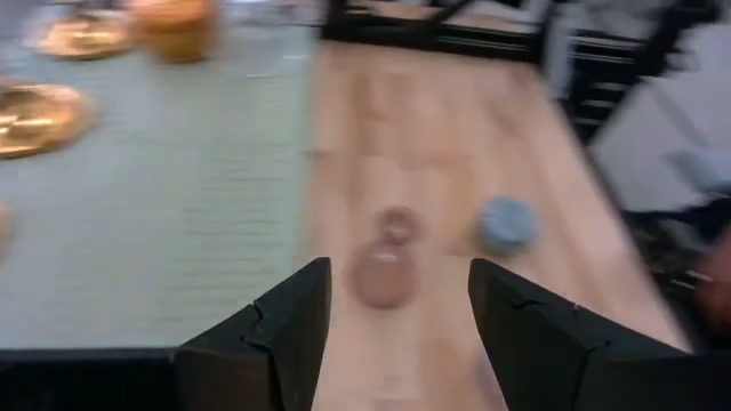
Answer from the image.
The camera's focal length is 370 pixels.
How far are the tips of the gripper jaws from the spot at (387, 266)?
27.3 centimeters

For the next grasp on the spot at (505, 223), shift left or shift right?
Right

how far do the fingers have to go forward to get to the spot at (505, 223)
25.5 centimeters

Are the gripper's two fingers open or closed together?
Open

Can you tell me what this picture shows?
A blurry view past two black gripper fingers of a light wooden surface with a small round blue-grey object and a reddish-brown rounded object on it, beside a pale grey-green area with shiny copper-coloured items.

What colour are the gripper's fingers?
Black

